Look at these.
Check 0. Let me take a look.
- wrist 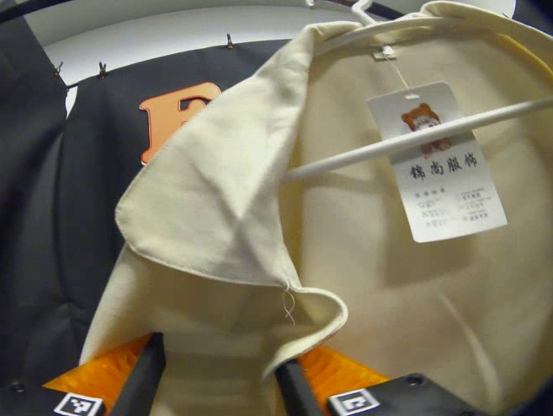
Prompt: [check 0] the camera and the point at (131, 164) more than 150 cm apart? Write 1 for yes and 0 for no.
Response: 0

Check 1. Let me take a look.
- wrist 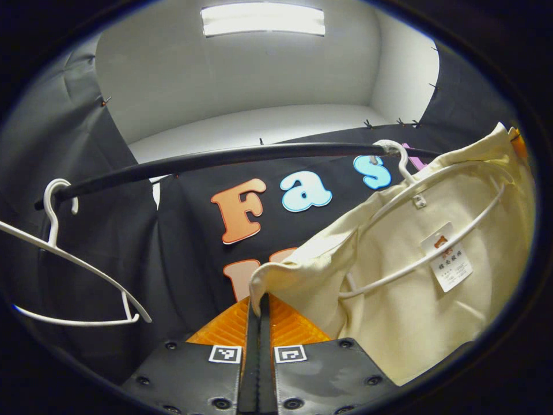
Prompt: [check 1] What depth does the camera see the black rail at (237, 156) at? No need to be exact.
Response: It's about 17 cm away.

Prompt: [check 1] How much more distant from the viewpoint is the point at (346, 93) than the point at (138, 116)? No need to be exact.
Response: My estimate is 58 cm.

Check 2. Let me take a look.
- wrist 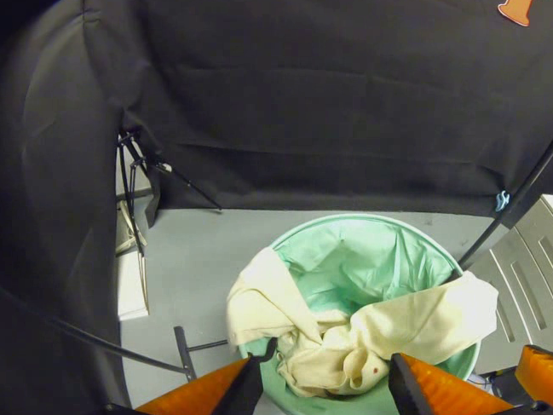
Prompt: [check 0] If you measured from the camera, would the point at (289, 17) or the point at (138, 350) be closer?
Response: Should be the point at (138, 350).

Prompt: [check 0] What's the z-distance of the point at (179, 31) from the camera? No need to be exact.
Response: Roughly 131 cm from the viewpoint.

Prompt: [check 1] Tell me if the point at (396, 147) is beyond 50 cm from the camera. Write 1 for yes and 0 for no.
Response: 0

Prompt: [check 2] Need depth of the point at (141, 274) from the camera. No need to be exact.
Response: That's 83 cm.

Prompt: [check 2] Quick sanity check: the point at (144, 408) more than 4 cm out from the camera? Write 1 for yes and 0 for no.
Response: 1

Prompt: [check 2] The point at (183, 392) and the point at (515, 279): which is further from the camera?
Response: The point at (515, 279) is farther.

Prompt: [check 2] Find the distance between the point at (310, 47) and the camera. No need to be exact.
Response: The camera is 62 cm from the point at (310, 47).

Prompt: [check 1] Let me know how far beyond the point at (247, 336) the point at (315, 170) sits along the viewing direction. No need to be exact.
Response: Roughly 82 cm farther from the camera.

